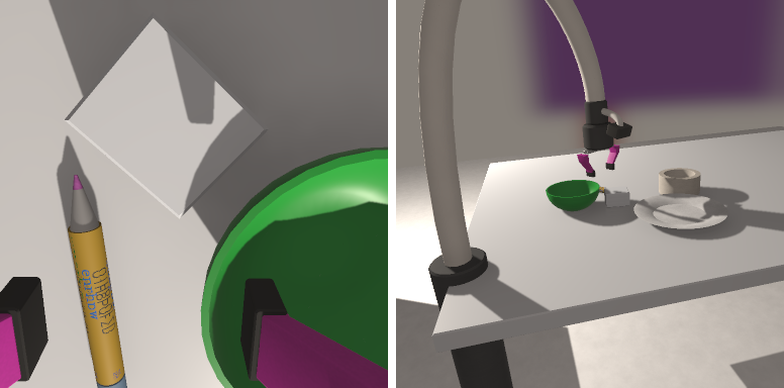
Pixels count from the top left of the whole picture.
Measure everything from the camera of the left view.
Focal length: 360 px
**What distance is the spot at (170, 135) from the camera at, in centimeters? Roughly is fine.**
13 cm

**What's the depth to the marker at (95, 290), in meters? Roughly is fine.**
0.17 m

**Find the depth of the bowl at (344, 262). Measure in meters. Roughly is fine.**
0.18 m

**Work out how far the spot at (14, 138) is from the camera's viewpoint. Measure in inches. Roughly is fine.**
6 in

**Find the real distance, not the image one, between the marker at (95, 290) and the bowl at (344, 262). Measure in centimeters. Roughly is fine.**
12 cm

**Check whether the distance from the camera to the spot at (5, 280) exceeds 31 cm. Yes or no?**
no

